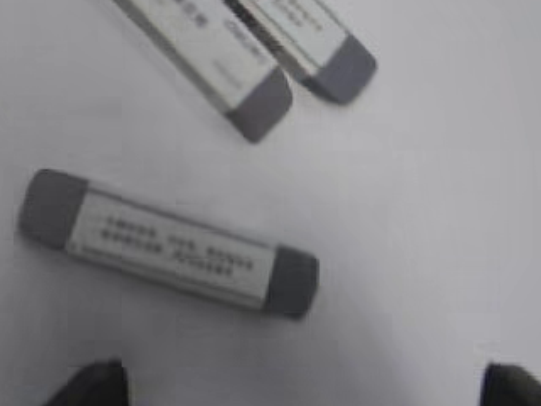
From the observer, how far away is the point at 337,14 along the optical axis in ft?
0.65

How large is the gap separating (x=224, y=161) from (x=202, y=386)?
0.167 feet

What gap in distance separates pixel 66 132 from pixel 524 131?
118mm

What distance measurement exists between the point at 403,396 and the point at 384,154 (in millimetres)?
60

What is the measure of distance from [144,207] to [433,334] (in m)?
0.08

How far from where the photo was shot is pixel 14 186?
0.17m

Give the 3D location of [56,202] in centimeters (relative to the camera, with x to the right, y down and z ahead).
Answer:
(-4.4, 0.0, 17.4)

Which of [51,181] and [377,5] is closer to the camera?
[51,181]

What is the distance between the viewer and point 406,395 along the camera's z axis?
0.669ft

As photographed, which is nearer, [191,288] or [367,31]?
[191,288]

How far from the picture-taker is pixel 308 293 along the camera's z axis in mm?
188

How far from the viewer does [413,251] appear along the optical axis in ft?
0.68

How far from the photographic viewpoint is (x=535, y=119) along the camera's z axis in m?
0.22

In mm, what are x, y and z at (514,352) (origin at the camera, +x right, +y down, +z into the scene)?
(63, 39, 216)

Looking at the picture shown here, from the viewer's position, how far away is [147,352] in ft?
0.60

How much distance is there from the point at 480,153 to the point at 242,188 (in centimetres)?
6.6

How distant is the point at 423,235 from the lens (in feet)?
0.68

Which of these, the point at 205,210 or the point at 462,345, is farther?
the point at 462,345

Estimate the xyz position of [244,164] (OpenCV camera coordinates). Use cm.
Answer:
(-0.6, -0.9, 19.2)

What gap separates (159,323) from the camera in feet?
0.60
